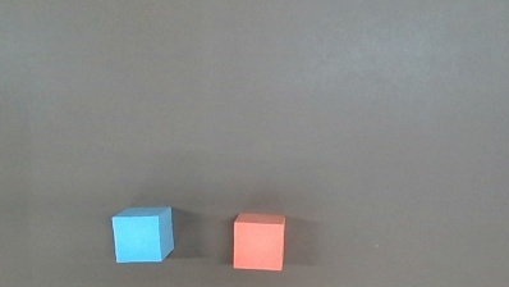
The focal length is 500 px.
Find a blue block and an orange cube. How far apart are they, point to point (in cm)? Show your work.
Blue block: at (145, 236), depth ≈ 61.8 cm
Orange cube: at (258, 232), depth ≈ 61.9 cm
Difference across the image ≈ 14.2 cm
Depth difference = 61.9 - 61.8 = 0.1 cm
Distance = √(difference across the image² + depth difference²) = √(14.2² + 0.1²) = 14.2 cm
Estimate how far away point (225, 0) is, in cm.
62.8
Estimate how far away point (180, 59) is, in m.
0.64
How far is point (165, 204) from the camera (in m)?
0.67
